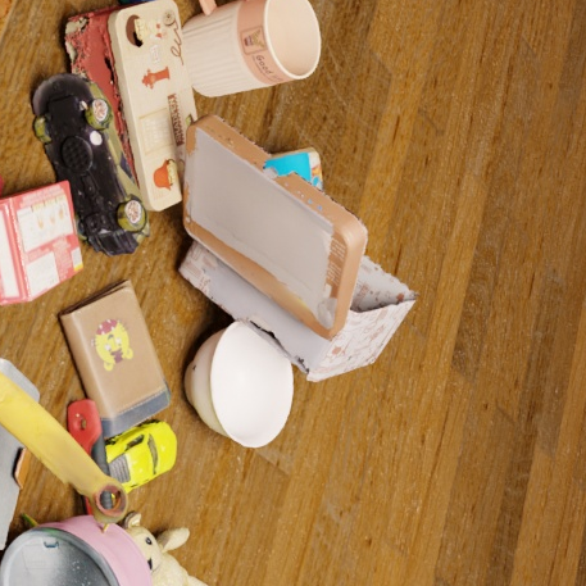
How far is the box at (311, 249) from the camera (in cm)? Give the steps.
Edges: (185, 139), (404, 319)
Real span ≈ 24.4 cm
Span in the image = sqrt((404 - 185)^2 + (319 - 139)^2) = 283 px
Focal length ≈ 1180 px
Depth = focal length * real span / span in the image = 1180 * 24.4 / 283 = 101.7 cm
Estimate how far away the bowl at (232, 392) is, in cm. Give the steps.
Edges: (241, 321), (241, 446)
Real span ≈ 11.5 cm
Span in the image = 446 - 321 = 125 px
Depth = focal length * real span / span in the image = 1180 * 11.5 / 125 = 108.6 cm
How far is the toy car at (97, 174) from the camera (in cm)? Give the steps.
Edges: (52, 76), (133, 252)
Real span ≈ 15.9 cm
Span in the image = sqrt((133 - 52)^2 + (252 - 76)^2) = 194 px
Depth = focal length * real span / span in the image = 1180 * 15.9 / 194 = 96.7 cm
